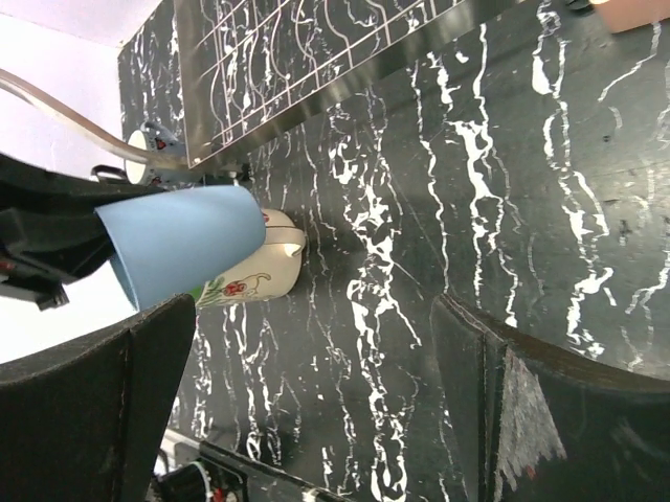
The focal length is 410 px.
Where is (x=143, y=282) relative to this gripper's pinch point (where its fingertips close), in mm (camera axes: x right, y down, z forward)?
(-111, 1, 106)

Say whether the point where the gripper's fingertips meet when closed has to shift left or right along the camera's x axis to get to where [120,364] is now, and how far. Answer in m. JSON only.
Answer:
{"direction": "left", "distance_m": 0.041}

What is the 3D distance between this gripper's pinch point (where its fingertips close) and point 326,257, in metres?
0.267

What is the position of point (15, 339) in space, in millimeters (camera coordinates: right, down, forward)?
(-541, 143, 687)

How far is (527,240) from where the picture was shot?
0.281 metres

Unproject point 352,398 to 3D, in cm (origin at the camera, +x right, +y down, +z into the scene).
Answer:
(1.6, 13.9, 39.6)

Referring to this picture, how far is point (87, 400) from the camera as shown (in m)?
0.081

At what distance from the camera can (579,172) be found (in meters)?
0.258

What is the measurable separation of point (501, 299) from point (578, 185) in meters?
0.091

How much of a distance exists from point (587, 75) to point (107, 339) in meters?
0.293

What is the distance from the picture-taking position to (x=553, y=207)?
0.269 m

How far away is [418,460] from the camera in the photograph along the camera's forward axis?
345mm

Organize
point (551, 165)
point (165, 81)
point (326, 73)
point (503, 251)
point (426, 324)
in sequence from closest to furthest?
point (551, 165)
point (503, 251)
point (426, 324)
point (326, 73)
point (165, 81)

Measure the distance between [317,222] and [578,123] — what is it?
0.244 meters

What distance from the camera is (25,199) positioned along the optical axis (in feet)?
0.724

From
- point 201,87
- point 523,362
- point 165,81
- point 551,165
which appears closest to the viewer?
point 523,362

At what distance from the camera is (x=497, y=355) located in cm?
9.4

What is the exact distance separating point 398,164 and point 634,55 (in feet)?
0.564

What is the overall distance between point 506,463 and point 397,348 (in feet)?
0.889

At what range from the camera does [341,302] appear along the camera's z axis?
403 mm

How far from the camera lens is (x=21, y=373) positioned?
73mm

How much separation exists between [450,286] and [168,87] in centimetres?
57.6

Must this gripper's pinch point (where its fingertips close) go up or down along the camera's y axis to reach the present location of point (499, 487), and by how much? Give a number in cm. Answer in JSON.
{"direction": "down", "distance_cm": 3.7}

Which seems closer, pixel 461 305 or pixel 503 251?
pixel 461 305

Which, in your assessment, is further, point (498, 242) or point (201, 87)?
point (201, 87)

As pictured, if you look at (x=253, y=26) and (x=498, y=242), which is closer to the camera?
(x=498, y=242)

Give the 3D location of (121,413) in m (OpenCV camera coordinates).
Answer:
(-0.049, 0.037, 0.094)
